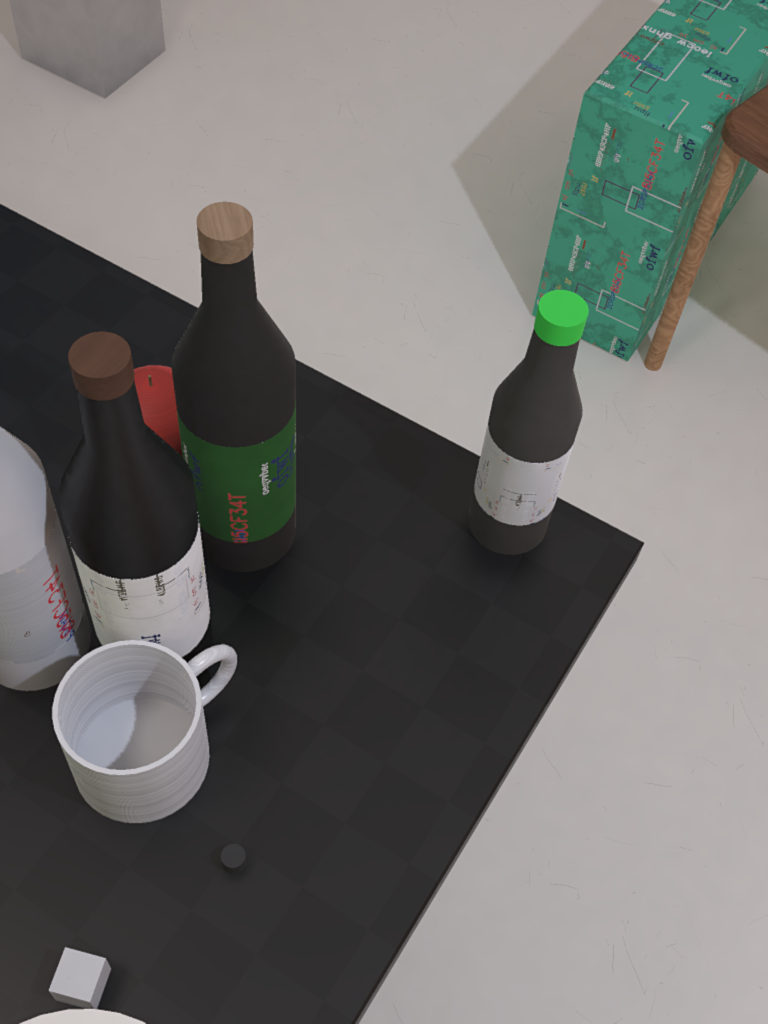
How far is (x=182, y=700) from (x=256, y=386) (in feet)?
0.72

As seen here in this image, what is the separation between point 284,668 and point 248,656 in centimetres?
2.7

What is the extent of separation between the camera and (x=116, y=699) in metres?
0.80

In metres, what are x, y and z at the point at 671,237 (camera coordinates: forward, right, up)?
(1.691, 0.403, 0.385)

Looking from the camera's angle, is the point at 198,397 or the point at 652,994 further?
the point at 652,994

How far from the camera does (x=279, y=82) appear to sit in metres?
2.24

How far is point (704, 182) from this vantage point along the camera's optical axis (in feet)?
5.61

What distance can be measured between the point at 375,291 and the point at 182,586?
1.30m

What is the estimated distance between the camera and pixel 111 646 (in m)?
0.74

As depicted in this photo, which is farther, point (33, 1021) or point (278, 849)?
point (278, 849)

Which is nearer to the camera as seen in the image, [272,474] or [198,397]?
[198,397]

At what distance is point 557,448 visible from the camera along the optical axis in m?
0.79

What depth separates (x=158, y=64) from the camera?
225.1 cm

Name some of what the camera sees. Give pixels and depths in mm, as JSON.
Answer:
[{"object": "block", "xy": [80, 979], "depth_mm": 688}]

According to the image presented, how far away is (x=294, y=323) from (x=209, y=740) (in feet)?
3.93

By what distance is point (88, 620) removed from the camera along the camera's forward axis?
32.90 inches

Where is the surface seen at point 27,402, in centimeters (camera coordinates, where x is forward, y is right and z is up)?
(94.8, -28.0, 8.6)

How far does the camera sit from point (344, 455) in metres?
0.94
